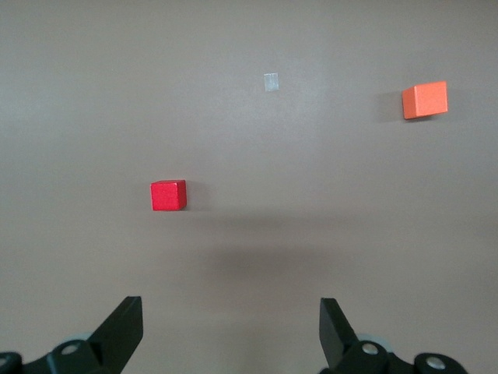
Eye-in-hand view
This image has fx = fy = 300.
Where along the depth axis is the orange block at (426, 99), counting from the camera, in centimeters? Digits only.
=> 48.2
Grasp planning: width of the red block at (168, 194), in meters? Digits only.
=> 0.062
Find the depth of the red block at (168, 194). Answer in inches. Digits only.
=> 20.9
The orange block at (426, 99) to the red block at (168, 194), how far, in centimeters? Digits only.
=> 45.6
